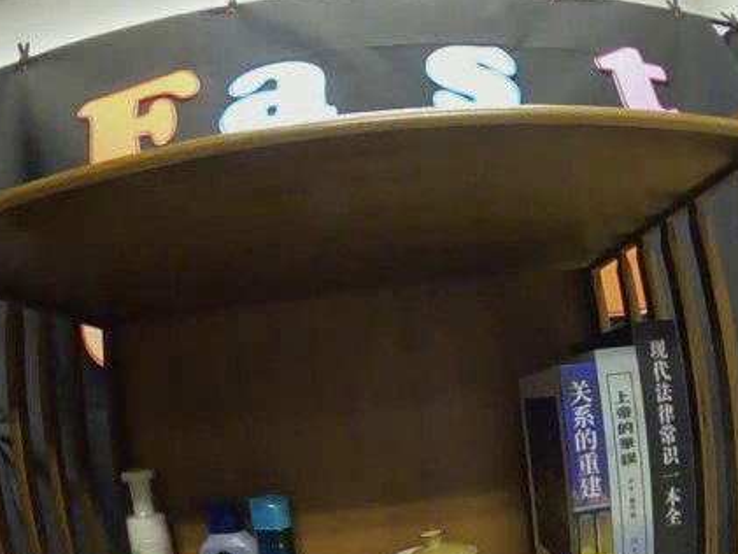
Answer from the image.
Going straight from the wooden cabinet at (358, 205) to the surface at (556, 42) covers forty-three inches.
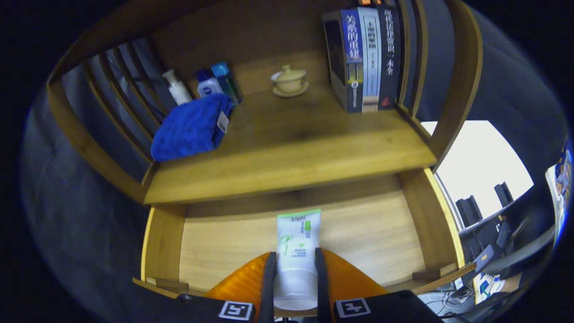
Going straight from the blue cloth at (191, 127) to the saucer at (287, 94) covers nine inches.
